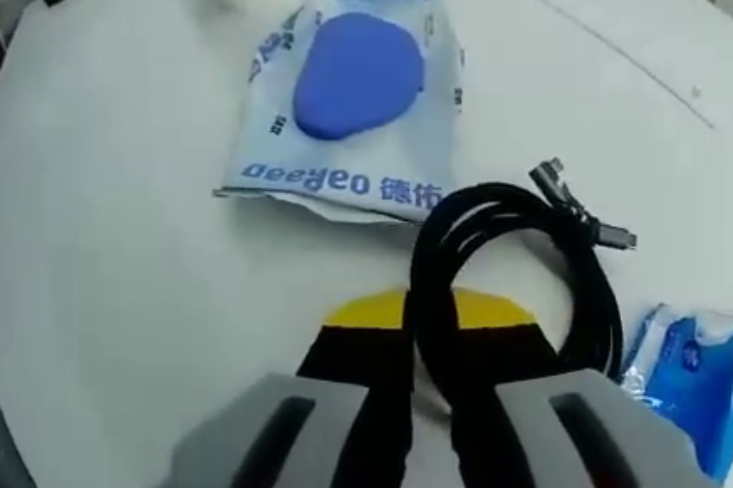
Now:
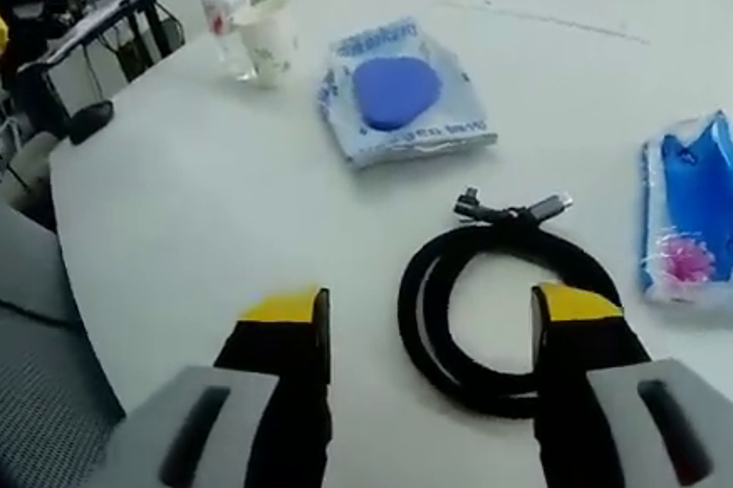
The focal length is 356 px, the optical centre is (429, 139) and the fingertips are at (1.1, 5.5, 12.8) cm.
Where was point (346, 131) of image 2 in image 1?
[257, 116]
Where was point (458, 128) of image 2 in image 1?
[400, 190]
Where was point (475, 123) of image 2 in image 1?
[429, 189]
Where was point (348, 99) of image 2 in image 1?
[298, 60]
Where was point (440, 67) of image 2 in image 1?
[433, 61]
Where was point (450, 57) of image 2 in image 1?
[454, 52]
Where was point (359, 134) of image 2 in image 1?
[269, 132]
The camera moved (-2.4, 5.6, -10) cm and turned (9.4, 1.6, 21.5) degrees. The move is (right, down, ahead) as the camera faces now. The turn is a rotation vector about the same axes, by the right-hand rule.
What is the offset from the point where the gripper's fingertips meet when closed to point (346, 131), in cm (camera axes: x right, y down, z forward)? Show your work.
In image 1: (257, 116)
Lens distortion: noticeable, but triangulation still works here
Without the rotation = (257, 116) rotated by (-9.4, -1.6, -21.5) degrees = (256, 242)
Parallax in y = 242 − 131 = 111 px
Pixels from centre = 242 − 139 = 103 px
Depth = (focal length × move down − pixels from centre × move ahead) ÷ parallax = (356 × 5.6 − 103 × (-10)) ÷ 111 = (1993.6 − (-1030)) ÷ 111 = 3023.6 ÷ 111 = 27.2 cm
Right of the camera ≈ -6.5 cm
Down from the camera ≈ -0.6 cm
From the fingertips = (right, down, depth) − fingertips = (-6.5, -0.6, 27.2) − (1.1, 5.5, 12.8) = (-7.6, -6.1, 14.4) cm
If I closed now, would that point be between the fingertips? no
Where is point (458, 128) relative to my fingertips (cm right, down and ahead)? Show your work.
In image 1: (400, 190)
Lens distortion: small
Without the rotation = (400, 190) rotated by (-9.4, -1.6, -21.5) degrees = (422, 260)
Parallax in y = 260 − 128 = 132 px
Pixels from centre = 260 − 139 = 121 px
Depth = (focal length × move down − pixels from centre × move ahead) ÷ parallax = (356 × 5.6 − 121 × (-10)) ÷ 132 = (1993.6 − (-1210)) ÷ 132 = 3203.6 ÷ 132 = 24.3 cm
Right of the camera = (x − centre x) × depth ÷ focal length = (458 − 429) × 24.3 ÷ 356 = 2.0 cm
Down from the camera = (y − centre y) × depth ÷ focal length = (128 − 139) × 24.3 ÷ 356 = -0.8 cm
From the fingertips = (right, down, depth) − fingertips = (2.0, -0.8, 24.3) − (1.1, 5.5, 12.8) = (0.9, -6.3, 11.5) cm
If I closed now, would that point be between the fingertips? no
